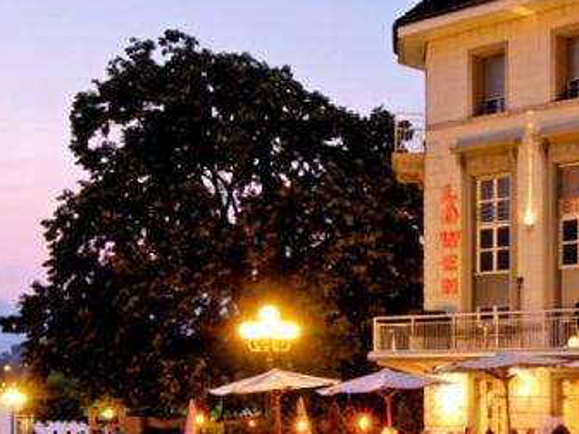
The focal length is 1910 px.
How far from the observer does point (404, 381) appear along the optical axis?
35.3 metres

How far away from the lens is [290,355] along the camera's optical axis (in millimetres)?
52617

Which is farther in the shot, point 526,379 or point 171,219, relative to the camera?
point 171,219

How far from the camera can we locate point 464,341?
45855mm

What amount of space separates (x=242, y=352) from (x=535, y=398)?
1125 centimetres

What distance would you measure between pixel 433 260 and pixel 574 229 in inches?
188

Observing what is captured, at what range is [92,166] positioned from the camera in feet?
179

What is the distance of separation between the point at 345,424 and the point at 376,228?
75.1ft

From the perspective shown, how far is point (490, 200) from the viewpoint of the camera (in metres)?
47.2

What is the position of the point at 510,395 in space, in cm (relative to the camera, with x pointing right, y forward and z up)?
(529, 4565, -428)

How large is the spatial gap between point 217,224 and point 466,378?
965cm

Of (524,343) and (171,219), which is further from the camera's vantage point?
(171,219)

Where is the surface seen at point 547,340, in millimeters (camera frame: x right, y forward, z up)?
(5845, 43278, -2810)

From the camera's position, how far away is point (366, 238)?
53698 mm

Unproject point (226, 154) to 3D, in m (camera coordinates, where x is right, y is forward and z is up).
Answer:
(-1.74, 54.07, 1.76)

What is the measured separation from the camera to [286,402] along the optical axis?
53429mm

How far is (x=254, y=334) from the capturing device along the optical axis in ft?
129

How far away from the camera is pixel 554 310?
4397 centimetres

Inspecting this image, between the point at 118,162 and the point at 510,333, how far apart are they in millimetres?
13824

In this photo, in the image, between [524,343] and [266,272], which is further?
[266,272]

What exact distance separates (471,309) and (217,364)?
30.2 ft
